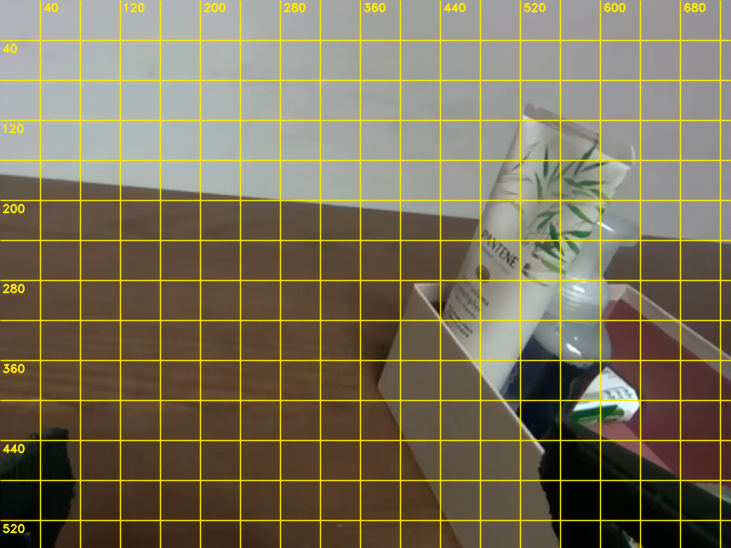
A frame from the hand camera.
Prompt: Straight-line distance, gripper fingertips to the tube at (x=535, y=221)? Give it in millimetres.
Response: About 197 mm.

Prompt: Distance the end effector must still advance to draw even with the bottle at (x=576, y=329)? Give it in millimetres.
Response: Close to 166 mm.

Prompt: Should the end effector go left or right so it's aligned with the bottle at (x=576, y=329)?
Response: Confirmed: right.

